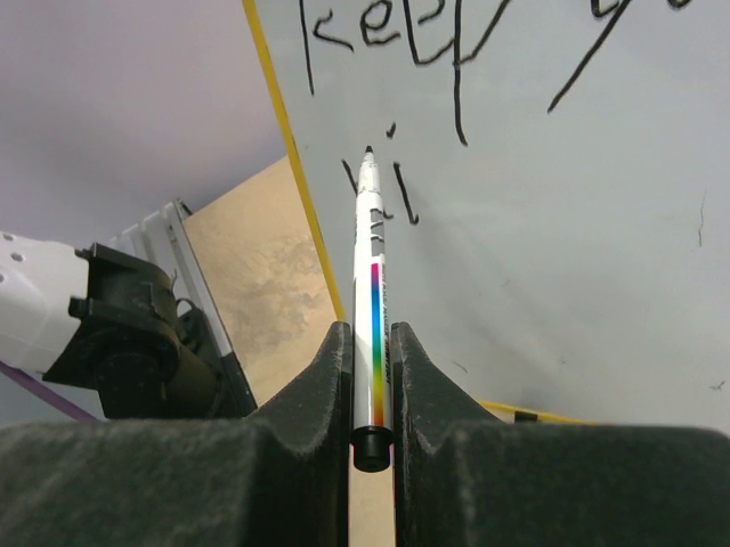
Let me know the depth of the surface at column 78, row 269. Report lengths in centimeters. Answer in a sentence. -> From where the picture was taken, the surface at column 78, row 269 is about 30.6 cm away.
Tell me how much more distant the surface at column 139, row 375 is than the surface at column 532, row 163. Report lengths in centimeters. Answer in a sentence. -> The depth gap between the surface at column 532, row 163 and the farther surface at column 139, row 375 is 9.4 cm.
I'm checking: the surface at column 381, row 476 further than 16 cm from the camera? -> yes
